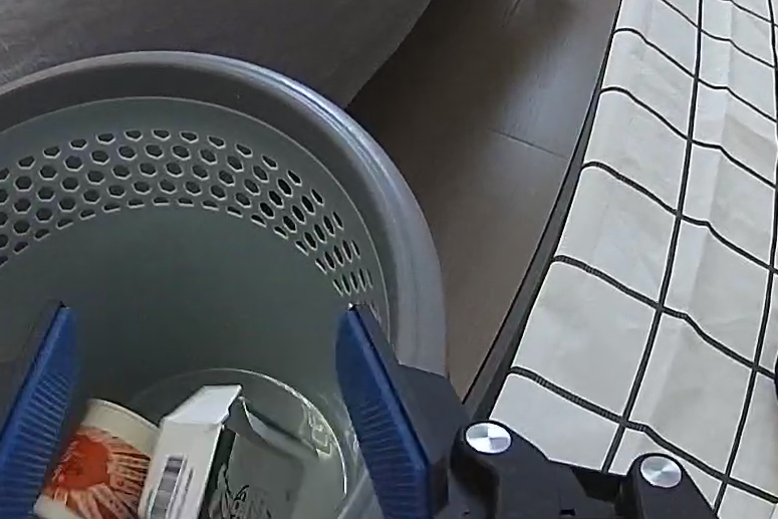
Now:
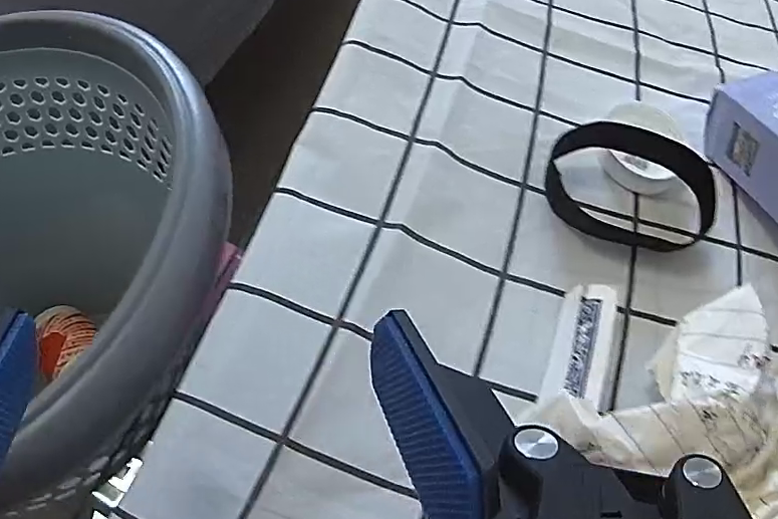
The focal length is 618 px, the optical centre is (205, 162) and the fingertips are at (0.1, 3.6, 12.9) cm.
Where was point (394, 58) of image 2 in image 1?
[639, 190]
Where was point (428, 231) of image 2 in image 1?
[667, 429]
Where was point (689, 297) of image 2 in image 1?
out of view
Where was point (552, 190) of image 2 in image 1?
out of view
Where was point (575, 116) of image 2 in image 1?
out of view
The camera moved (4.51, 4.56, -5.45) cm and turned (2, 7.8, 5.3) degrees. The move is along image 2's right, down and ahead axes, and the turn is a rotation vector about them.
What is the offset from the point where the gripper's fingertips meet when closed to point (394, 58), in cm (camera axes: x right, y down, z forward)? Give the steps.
In image 1: (639, 190)
Lens distortion: too large to triangulate
Depth by eye ≈ 24.2 cm
Right of the camera ≈ 7.7 cm
Down from the camera ≈ -4.2 cm
From the fingertips = (right, down, depth) − fingertips = (7.7, -4.2, 24.2) − (0.1, 3.6, 12.9) = (7.6, -7.8, 11.3) cm
If I closed now, would that point be between the fingertips? no
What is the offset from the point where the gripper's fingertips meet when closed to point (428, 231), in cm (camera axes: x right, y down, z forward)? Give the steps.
In image 1: (667, 429)
Lens distortion: too large to triangulate
Depth by eye ≈ 19.3 cm
Right of the camera ≈ 7.3 cm
Down from the camera ≈ 2.3 cm
From the fingertips = (right, down, depth) − fingertips = (7.3, 2.3, 19.3) − (0.1, 3.6, 12.9) = (7.2, -1.3, 6.4) cm
If I closed now, would that point be between the fingertips? no
